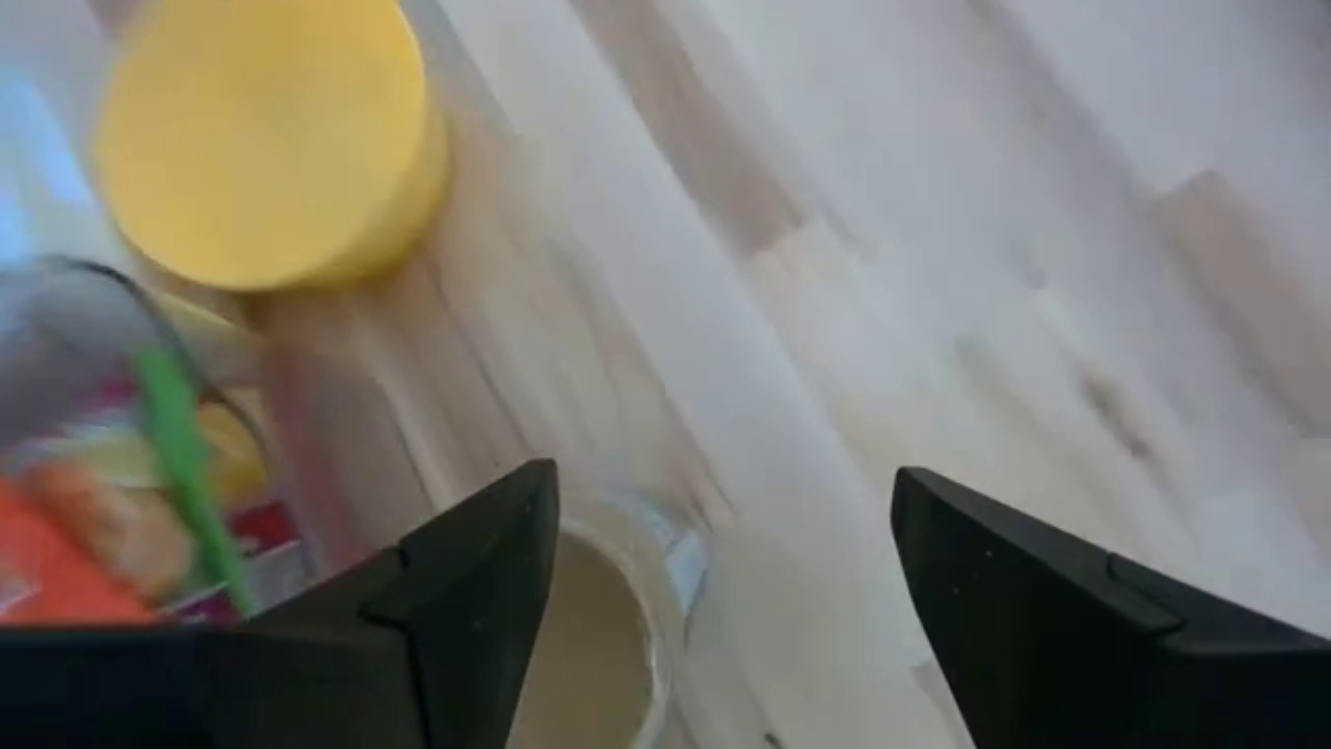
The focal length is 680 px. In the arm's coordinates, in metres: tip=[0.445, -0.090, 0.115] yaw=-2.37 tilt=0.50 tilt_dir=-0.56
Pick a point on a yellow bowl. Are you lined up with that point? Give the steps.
Yellow bowl: pixel (271, 146)
Where the gripper would land: (744, 475)
Error right in the picture: about -0.165 m
Error up in the picture: about 0.114 m
Picture right, in the arm's axes = (cos(yaw), sin(yaw)) = (cos(-2.37), sin(-2.37)) = (-0.717, -0.697)
Picture up, in the arm's axes = (-sin(yaw), cos(yaw)) = (0.697, -0.717)
Move = error right * picture right + error up * picture up = -0.165 * (-0.717, -0.697) + 0.114 * (0.697, -0.717) = (0.198, 0.033) m
Goal = tip + move = (0.445, -0.090) + (0.198, 0.033) = (0.643, -0.057) m
Distance to move = sqrt(0.198^2 + 0.033^2) = 0.201 m
Lined up (within 0.02 m)? 0.201 >= 0.02, so no
